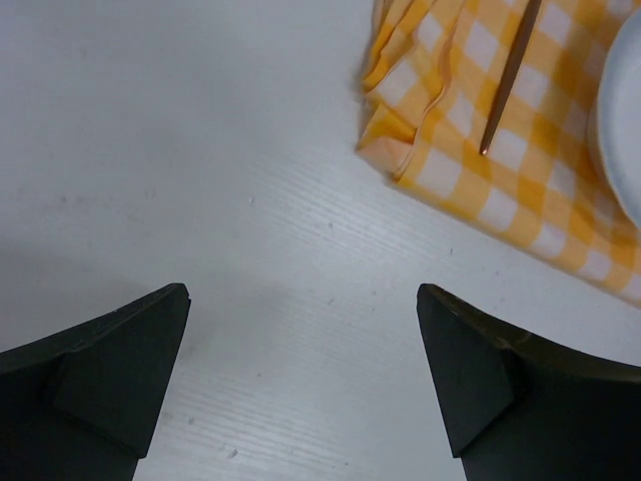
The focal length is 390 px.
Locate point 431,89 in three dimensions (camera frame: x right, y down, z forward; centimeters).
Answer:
(6.6, -9.5, 23.7)

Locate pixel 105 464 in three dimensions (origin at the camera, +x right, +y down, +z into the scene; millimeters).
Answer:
(-50, 51, 90)

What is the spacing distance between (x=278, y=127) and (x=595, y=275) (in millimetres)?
263

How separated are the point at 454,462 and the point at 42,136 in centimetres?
21.6

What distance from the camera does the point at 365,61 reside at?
240mm

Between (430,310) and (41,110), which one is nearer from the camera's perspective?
(430,310)

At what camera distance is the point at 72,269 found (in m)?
0.19

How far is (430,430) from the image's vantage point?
0.861 ft

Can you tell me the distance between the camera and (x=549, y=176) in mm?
278

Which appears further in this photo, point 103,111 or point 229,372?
point 229,372

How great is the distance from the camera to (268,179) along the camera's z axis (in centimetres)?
22.1

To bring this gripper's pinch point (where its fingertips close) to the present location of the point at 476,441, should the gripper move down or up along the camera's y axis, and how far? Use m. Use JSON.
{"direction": "down", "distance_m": 0.031}

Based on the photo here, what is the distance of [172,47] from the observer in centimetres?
20.2

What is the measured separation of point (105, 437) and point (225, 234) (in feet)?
0.44

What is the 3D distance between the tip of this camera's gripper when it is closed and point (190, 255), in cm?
8.7

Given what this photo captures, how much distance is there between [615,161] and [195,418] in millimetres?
312

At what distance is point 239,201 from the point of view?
21.5 cm

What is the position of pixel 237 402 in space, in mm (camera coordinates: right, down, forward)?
(-47, 87, 217)

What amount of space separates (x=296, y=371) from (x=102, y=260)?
0.12 meters

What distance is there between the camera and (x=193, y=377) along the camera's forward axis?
208mm

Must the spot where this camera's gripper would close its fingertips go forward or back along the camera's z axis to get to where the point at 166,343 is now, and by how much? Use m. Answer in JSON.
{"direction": "back", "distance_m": 0.024}

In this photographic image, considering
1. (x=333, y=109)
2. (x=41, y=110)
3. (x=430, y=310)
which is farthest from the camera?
(x=333, y=109)

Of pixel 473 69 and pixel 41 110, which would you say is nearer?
pixel 41 110

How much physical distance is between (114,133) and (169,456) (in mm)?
168

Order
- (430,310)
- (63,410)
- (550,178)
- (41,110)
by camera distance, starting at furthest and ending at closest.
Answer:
(550,178), (41,110), (430,310), (63,410)

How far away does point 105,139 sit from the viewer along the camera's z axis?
7.54 inches

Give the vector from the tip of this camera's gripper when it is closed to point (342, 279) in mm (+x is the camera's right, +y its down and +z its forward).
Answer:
(17, 4, 88)
